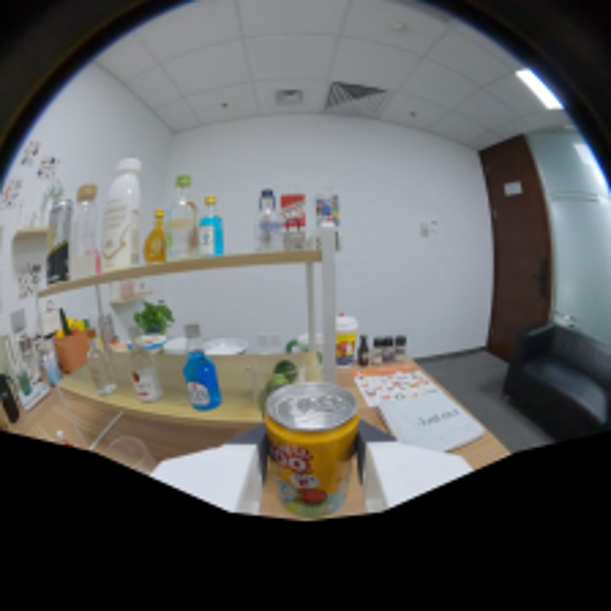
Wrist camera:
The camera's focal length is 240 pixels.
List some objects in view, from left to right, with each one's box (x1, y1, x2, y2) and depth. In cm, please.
white plastic bottle: [101, 158, 142, 273]; 19.4 cm
clear glass bottle: [128, 327, 164, 404]; 23.4 cm
green potted plant: [134, 300, 175, 336]; 130.9 cm
small yellow bottle: [145, 210, 166, 265]; 30.9 cm
white plate: [164, 338, 248, 355]; 67.1 cm
clear glass bottle: [166, 175, 196, 262]; 20.2 cm
blue liquid bottle: [183, 325, 221, 409]; 23.3 cm
clear glass bottle: [199, 196, 224, 256]; 30.2 cm
clear glass bottle: [254, 188, 284, 251]; 30.5 cm
white book: [379, 393, 486, 453]; 37.8 cm
small dark spice bottle: [382, 336, 396, 363]; 69.5 cm

